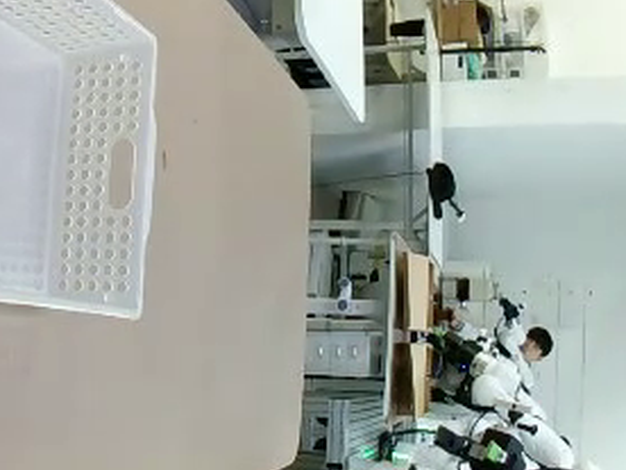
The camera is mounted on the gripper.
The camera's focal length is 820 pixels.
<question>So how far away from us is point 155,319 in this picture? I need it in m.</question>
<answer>Maybe 0.770 metres.</answer>
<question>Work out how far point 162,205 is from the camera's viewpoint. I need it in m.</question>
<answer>I'd estimate 0.788 metres.</answer>
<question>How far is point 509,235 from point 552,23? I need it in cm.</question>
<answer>Looks like 109.0 centimetres.</answer>
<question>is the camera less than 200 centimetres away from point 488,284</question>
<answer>No.</answer>
